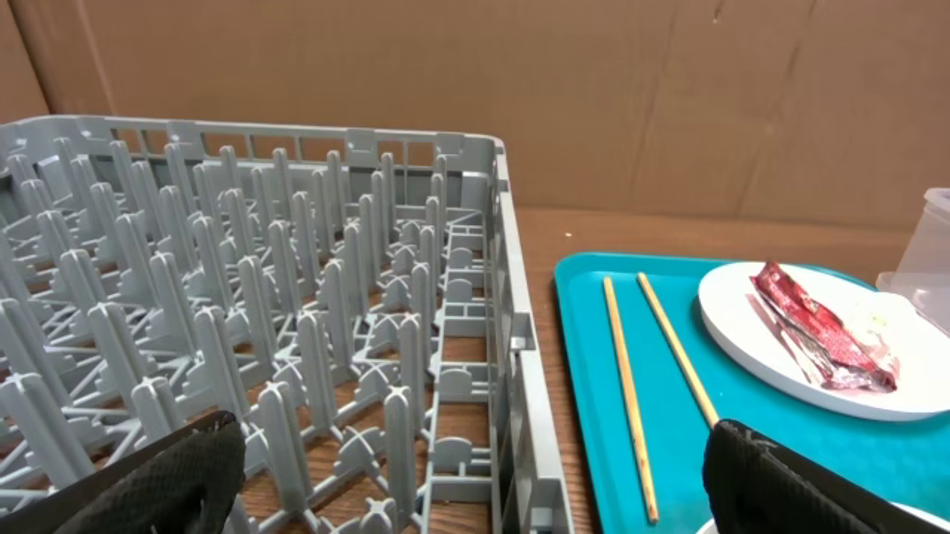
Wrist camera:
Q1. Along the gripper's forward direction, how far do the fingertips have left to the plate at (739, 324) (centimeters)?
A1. 26.9 centimeters

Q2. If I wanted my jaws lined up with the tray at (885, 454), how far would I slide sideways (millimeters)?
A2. Right by 257 millimeters

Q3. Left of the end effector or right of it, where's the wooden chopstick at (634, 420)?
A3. Right

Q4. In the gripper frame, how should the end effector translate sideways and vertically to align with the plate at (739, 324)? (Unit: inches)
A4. Right by 8.7 inches, down by 5.8 inches

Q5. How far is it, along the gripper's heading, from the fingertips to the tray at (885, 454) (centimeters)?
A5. 14.7 centimeters

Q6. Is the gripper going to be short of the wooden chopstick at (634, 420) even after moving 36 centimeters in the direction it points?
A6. No

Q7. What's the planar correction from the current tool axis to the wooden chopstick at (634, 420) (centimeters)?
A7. Right by 10.2 centimeters, down by 15.1 centimeters

